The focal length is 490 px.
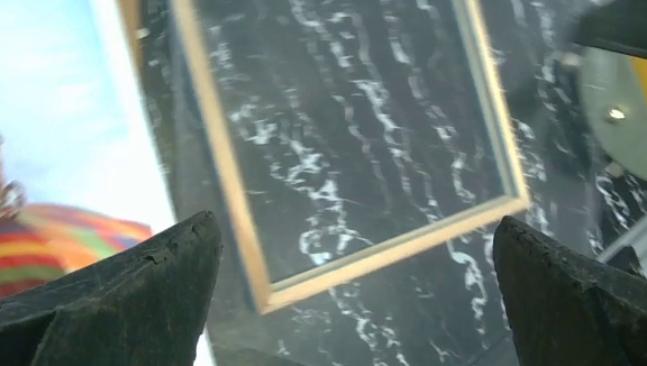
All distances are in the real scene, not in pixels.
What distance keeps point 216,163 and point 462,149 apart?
27.6 centimetres

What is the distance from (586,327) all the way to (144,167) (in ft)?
1.272

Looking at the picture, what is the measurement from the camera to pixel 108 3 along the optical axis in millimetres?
416

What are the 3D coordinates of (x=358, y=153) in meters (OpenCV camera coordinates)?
(0.037, -0.031, 0.496)

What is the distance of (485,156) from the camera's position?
559 millimetres

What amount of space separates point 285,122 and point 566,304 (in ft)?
1.291

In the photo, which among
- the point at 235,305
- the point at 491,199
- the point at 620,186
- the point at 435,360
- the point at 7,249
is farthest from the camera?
the point at 620,186

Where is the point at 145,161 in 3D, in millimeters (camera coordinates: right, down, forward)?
(-148, -19, 418)

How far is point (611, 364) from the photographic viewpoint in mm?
77

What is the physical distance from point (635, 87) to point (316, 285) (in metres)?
0.433

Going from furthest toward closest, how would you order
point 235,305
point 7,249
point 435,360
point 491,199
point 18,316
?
point 491,199, point 435,360, point 235,305, point 7,249, point 18,316

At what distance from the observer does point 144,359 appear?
104mm

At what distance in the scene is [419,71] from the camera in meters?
0.533

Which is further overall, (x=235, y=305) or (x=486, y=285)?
(x=486, y=285)

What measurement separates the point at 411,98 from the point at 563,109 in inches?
9.37

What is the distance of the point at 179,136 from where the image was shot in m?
0.432

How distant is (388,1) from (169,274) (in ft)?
1.566

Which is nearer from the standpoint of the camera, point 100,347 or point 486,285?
point 100,347

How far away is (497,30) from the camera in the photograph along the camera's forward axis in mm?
581

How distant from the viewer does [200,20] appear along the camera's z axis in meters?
0.446

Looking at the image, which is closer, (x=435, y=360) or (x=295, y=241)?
(x=295, y=241)

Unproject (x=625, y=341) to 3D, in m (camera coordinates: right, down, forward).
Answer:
(0.047, 0.025, 0.073)

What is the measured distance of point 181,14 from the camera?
1.441 feet
